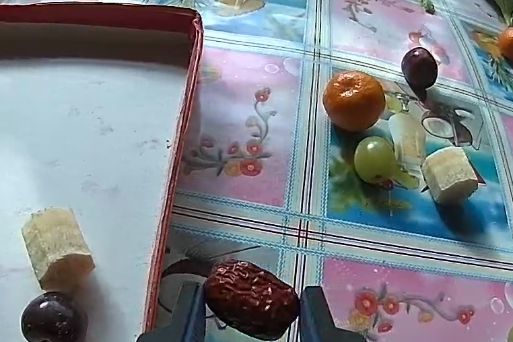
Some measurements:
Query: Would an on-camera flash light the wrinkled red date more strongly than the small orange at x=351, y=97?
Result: yes
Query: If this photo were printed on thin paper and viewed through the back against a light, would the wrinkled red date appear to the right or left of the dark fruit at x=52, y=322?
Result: left
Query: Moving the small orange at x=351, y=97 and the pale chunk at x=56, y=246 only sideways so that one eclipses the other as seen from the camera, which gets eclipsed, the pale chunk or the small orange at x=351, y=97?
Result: the small orange
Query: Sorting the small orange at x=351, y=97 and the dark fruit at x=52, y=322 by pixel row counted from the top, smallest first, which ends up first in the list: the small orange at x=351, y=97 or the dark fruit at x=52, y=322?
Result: the small orange
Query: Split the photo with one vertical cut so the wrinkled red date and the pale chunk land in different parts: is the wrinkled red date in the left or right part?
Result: right
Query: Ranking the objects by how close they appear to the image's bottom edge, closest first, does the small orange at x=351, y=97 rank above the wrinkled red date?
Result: no
